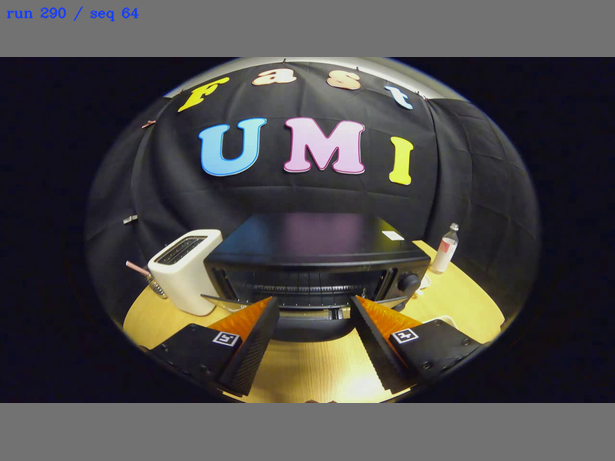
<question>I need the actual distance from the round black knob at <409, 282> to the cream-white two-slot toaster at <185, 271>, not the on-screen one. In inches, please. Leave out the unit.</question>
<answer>13.7</answer>
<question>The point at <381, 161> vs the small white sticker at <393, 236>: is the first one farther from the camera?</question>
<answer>yes</answer>
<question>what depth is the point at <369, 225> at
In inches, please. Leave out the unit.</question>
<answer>11.8</answer>
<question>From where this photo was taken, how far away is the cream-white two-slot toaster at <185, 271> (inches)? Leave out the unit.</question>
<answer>7.5</answer>
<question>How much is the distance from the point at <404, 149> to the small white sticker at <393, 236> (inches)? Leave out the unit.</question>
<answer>29.8</answer>
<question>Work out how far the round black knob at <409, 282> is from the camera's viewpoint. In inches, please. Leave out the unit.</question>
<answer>7.4</answer>
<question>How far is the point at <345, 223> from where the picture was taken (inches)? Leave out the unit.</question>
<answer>12.2</answer>
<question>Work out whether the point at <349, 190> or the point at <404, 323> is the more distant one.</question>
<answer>point at <349, 190></answer>
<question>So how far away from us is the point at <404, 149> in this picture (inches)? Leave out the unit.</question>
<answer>24.5</answer>
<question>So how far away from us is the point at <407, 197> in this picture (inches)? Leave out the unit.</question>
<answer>29.3</answer>
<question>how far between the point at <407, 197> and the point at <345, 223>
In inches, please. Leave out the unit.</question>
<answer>26.7</answer>
